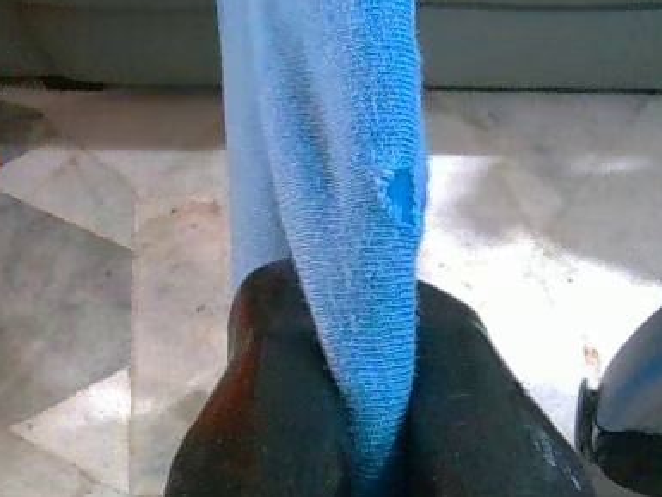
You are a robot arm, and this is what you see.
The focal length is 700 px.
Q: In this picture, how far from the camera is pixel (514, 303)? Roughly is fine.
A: Maybe 96 cm.
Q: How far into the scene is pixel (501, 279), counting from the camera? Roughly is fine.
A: 98 cm or so.
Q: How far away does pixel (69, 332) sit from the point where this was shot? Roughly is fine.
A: 92 cm.
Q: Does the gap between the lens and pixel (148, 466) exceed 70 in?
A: No
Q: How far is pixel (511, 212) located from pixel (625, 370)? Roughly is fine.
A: It comes to 61 cm.
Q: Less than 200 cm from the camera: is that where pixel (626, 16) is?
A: Yes
